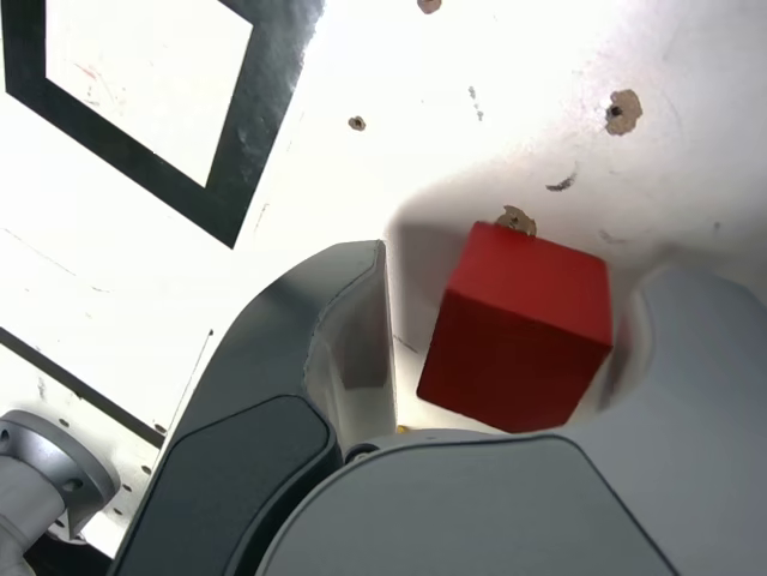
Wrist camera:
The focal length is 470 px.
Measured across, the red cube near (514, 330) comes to 0.038 m.
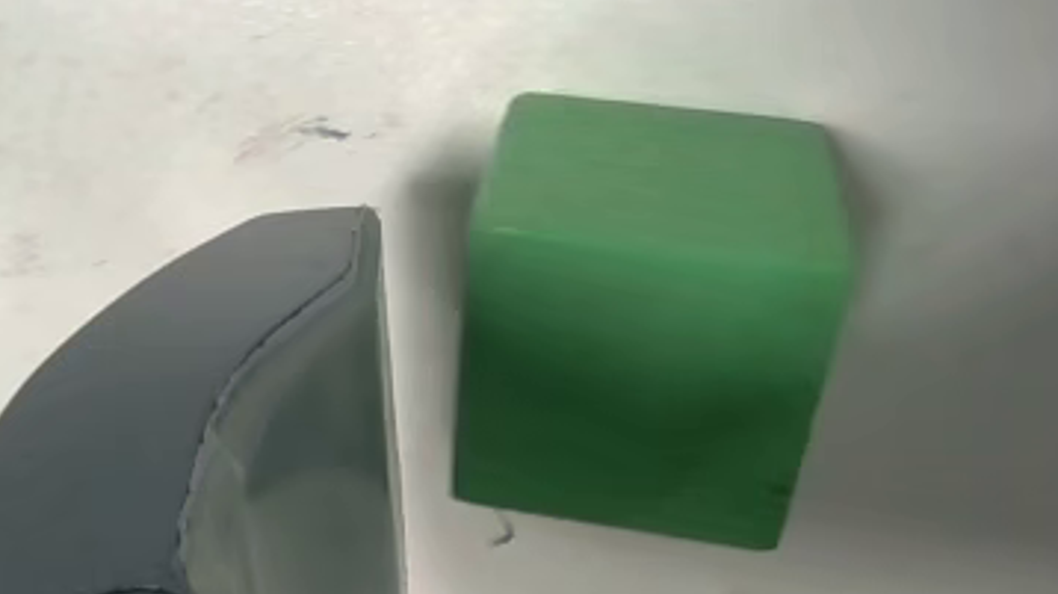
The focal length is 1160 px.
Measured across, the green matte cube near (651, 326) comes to 0.039 m.
